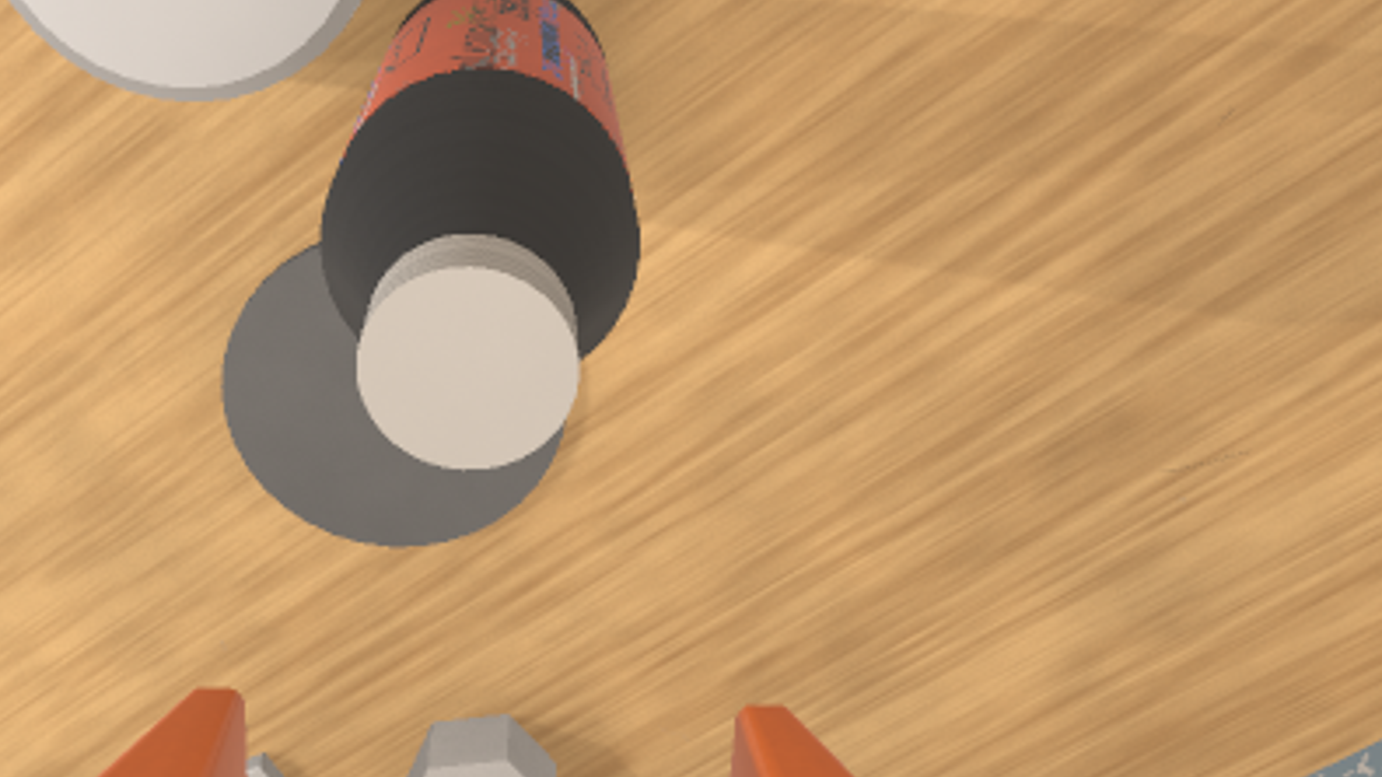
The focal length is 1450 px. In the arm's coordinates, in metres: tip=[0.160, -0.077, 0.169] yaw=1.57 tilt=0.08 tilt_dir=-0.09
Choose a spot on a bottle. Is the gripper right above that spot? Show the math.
Bottle: pixel (481, 215)
Going straight down, the gripper lands at: (506, 330)
Error right in the picture ≈ -0.004 m
Error up in the picture ≈ 0.009 m
Picture right, in the arm's axes = (cos(yaw), sin(yaw)) = (cos(1.57), sin(1.57)) = (0.001, 1.000)
Picture up, in the arm's axes = (-sin(yaw), cos(yaw)) = (-1.000, 0.001)
Move = error right * picture right + error up * picture up = -0.004 * (0.001, 1.000) + 0.009 * (-1.000, 0.001) = (-0.009, -0.004) m
New position = tip + move = (0.160, -0.077) + (-0.009, -0.004) = (0.151, -0.081) m
Distance to move = sqrt((-0.009)^2 + (-0.004)^2) = 0.010 m
Lined up (within 0.02 m)? 0.010 < 0.02, so yes
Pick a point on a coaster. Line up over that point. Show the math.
Coaster: pixel (330, 432)
Going straight down, the gripper lands at: (506, 330)
Error right in the picture ≈ -0.045 m
Error up in the picture ≈ -0.096 m
Picture right, in the arm's axes = (cos(yaw), sin(yaw)) = (cos(1.57), sin(1.57)) = (0.001, 1.000)
Picture up, in the arm's axes = (-sin(yaw), cos(yaw)) = (-1.000, 0.001)
Move = error right * picture right + error up * picture up = -0.045 * (0.001, 1.000) + (-0.096) * (-1.000, 0.001) = (0.096, -0.045) m
New position = tip + move = (0.160, -0.077) + (0.096, -0.045) = (0.256, -0.122) m
Distance to move = sqrt(0.096^2 + (-0.045)^2) = 0.106 m
Lined up before the move (within 0.02 m)? 0.106 >= 0.02, so no
